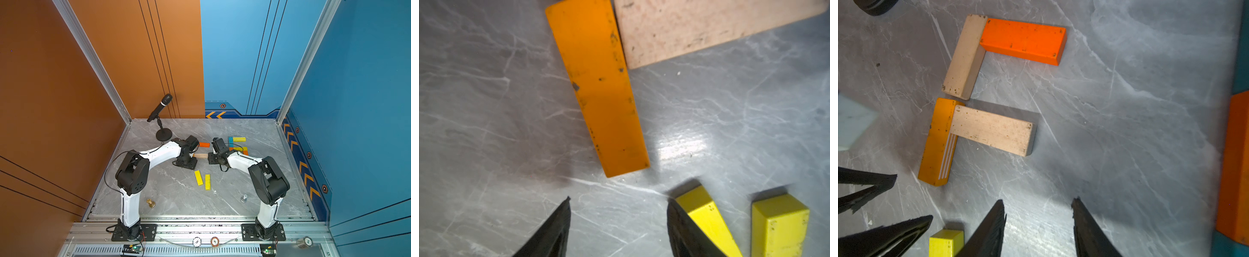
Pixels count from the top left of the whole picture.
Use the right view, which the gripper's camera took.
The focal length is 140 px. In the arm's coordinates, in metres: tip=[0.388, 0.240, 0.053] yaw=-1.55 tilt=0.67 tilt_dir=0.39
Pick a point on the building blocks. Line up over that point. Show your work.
Building blocks: pixel (991, 130)
Where the gripper would land: (1051, 191)
Offset right in the picture ≈ -0.055 m
Offset up in the picture ≈ 0.052 m
Picture right, in the arm's axes = (cos(yaw), sin(yaw)) = (cos(-1.55), sin(-1.55)) = (0.021, -1.000)
Picture up, in the arm's axes = (-sin(yaw), cos(yaw)) = (1.000, 0.021)
Move = offset right · picture right + offset up · picture up = -0.055 · (0.021, -1.000) + 0.052 · (1.000, 0.021) = (0.051, 0.056) m
New position = tip + move = (0.388, 0.240) + (0.051, 0.056) = (0.439, 0.296) m
Distance to move = √(0.051² + 0.056²) = 0.076 m
Lined up to begin with (within 0.02 m)? 0.076 ≥ 0.02, so no
